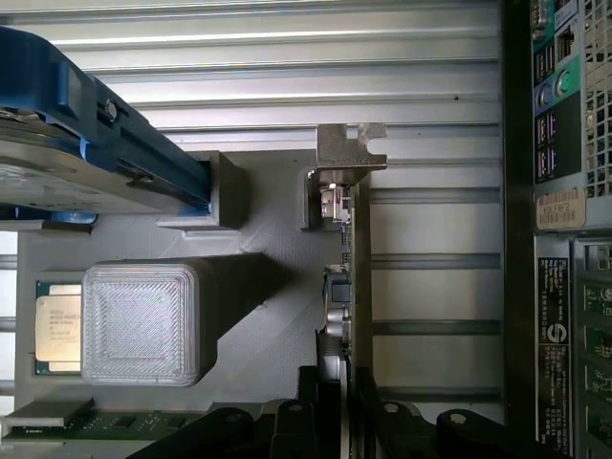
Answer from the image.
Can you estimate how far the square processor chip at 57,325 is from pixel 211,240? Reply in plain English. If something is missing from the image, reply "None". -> Roughly 10 centimetres in a straight line.
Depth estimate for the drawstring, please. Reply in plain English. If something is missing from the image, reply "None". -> None
